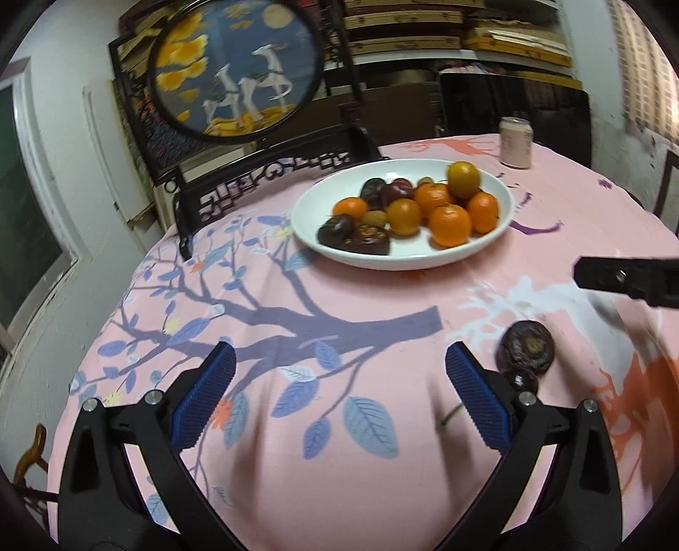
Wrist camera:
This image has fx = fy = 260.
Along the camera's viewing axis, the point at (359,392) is 15.1 centimeters out.
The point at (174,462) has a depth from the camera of 4.0 centimeters.
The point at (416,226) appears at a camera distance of 24.5 centimeters.
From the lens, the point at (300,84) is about 37.1 centimeters away.
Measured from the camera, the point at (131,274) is 100.6 centimeters away.
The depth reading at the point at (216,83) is 30.5 centimeters.
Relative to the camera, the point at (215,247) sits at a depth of 35.8 centimeters.
